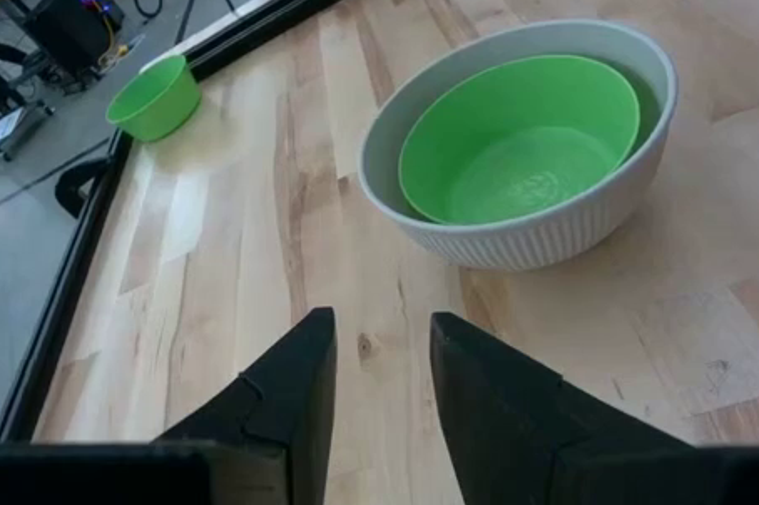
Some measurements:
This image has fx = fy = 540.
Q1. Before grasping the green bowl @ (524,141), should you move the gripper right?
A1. yes

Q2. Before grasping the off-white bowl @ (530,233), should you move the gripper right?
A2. yes

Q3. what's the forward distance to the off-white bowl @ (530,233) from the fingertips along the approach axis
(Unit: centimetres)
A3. 12.6 centimetres along the approach axis.

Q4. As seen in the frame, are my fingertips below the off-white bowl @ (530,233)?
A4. Yes.

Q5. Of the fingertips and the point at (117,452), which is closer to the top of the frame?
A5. The fingertips are closer to the top edge than the point at (117,452).

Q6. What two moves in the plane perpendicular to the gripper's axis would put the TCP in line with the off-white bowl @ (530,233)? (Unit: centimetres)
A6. It's 7.5 centimetres right and 2.2 centimetres down in the gripper's frame.

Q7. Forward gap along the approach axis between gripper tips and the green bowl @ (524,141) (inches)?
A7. Around 8.9 inches to go.

